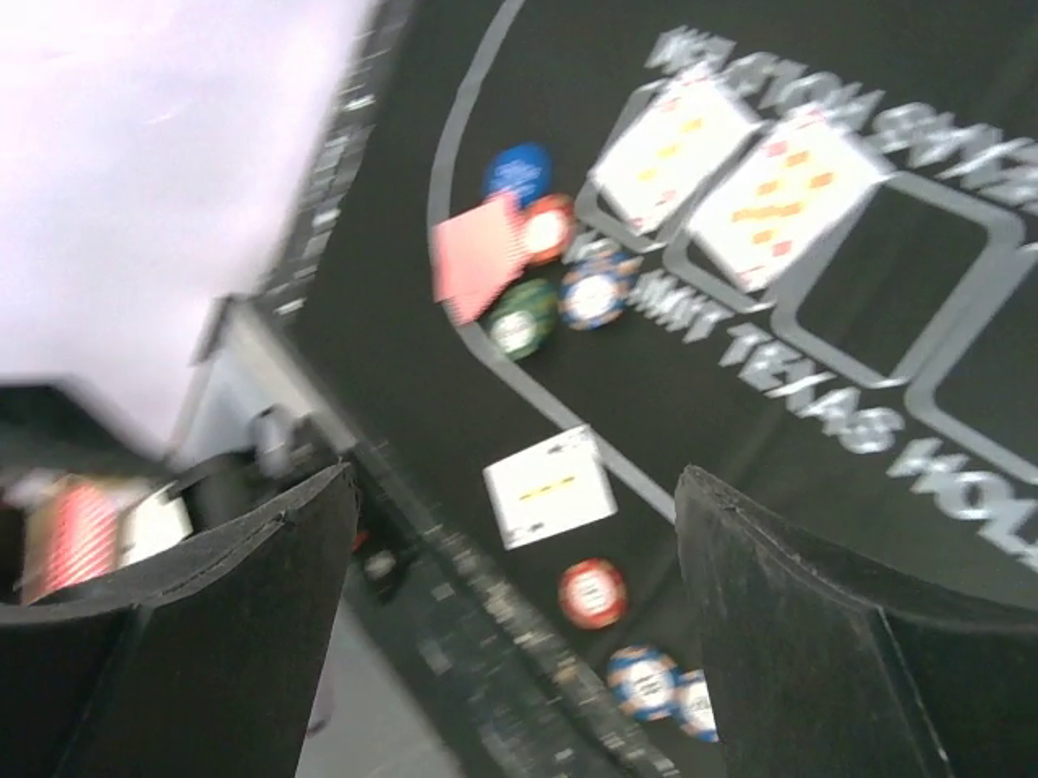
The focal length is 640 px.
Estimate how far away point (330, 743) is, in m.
0.601
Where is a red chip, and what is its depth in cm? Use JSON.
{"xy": [592, 592], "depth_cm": 41.1}
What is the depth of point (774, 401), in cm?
35.5
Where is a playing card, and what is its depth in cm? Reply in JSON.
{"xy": [808, 174], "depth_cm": 34.7}
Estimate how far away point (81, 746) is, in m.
0.061
